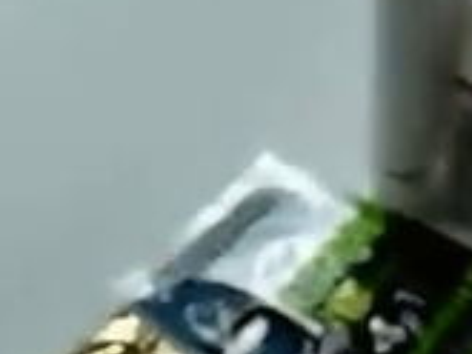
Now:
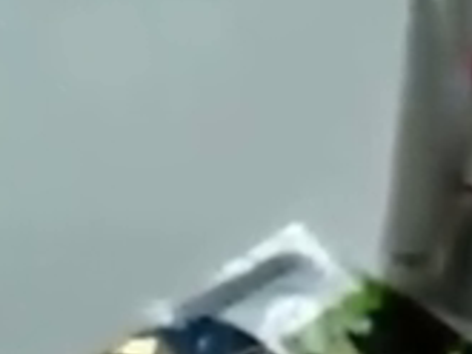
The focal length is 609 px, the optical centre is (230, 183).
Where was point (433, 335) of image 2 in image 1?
[447, 256]
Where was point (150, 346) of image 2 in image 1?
[133, 325]
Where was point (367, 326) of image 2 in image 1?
[371, 258]
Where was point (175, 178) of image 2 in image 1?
[124, 128]
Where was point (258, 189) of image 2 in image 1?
[218, 124]
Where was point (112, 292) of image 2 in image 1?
[83, 270]
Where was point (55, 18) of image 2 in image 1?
out of view
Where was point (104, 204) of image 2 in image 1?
[51, 171]
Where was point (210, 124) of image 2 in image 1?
[151, 62]
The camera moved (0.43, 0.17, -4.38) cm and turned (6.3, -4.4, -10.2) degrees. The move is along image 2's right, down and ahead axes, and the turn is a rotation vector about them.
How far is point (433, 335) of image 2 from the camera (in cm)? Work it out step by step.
Same point in image 1: (447, 256)
Lens distortion: too large to triangulate
Depth ≈ 29.7 cm
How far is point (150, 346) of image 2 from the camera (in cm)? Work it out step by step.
Same point in image 1: (133, 325)
Lens distortion: too large to triangulate
Depth ≈ 30.6 cm
